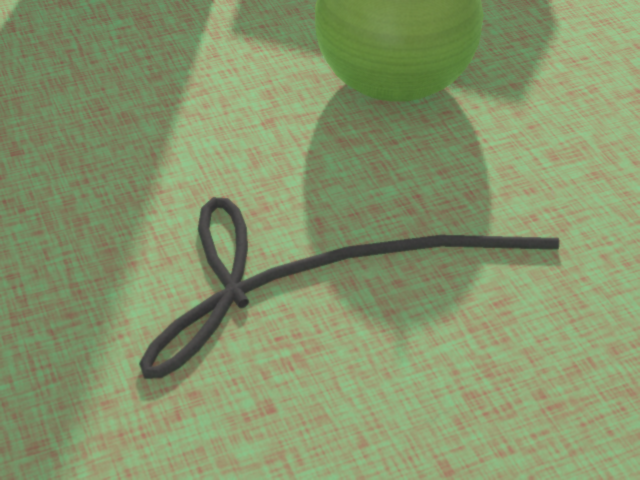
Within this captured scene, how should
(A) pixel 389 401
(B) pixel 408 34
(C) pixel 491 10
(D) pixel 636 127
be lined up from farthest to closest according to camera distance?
(C) pixel 491 10
(D) pixel 636 127
(B) pixel 408 34
(A) pixel 389 401

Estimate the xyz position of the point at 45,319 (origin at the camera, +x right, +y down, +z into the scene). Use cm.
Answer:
(-9.9, 2.9, 43.5)

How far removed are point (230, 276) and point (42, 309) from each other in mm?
69

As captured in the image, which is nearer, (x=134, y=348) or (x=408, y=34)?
(x=134, y=348)

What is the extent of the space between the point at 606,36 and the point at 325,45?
149 mm

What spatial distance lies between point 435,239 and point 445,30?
90 millimetres

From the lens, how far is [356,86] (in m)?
0.516

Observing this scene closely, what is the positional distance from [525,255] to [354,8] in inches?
4.83

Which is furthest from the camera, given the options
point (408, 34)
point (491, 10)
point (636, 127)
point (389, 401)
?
point (491, 10)

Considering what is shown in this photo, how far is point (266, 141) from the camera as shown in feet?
1.682

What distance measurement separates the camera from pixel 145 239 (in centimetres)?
46.7

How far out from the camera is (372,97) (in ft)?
1.723

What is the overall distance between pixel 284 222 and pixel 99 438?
0.121 metres

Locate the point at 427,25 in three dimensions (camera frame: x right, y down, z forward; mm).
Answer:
(43, -87, 489)

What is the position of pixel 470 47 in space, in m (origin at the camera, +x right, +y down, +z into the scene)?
(0.063, -0.081, 0.508)

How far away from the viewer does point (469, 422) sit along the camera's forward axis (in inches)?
15.93

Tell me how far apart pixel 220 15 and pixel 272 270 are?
18.2cm

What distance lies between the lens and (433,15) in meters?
0.489

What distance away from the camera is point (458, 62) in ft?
1.660

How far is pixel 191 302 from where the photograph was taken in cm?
44.3

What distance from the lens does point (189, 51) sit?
56.0 centimetres

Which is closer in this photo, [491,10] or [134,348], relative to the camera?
[134,348]

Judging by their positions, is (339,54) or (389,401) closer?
(389,401)
